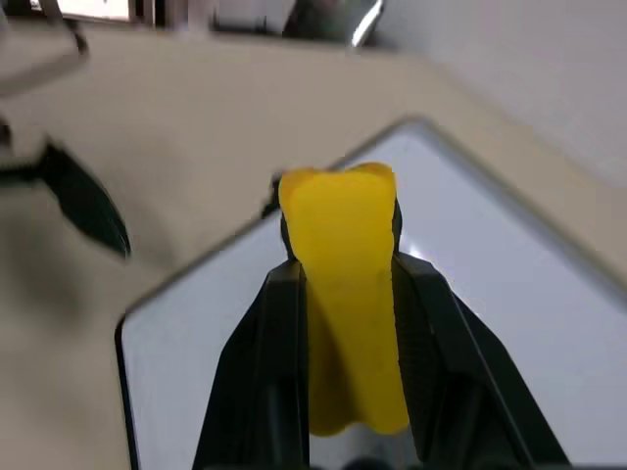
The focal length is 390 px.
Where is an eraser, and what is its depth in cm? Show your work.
Pixel: (343, 284)
Edge pixels: (335, 171), (365, 424)
Size in the image = √((365 - 335)² + (424 - 171)²) = 255 px
True size ≈ 6.2 cm
Distance from the camera = focal length × true size / size in the image = 390 × 6.2 / 255 = 9.5 cm
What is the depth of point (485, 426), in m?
0.060
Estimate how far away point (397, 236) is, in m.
0.106
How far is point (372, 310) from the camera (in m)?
0.093
